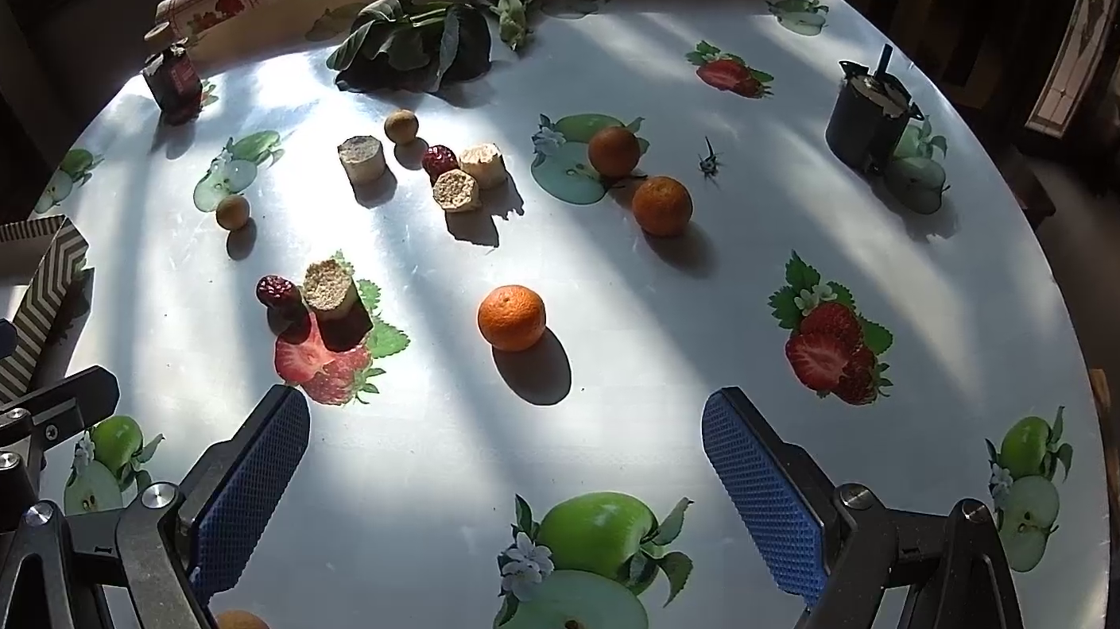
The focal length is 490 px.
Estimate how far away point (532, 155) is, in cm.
31.5
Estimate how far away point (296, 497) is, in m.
0.19
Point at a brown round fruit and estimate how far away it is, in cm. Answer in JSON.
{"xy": [662, 202], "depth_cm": 24.8}
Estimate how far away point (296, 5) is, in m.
0.51
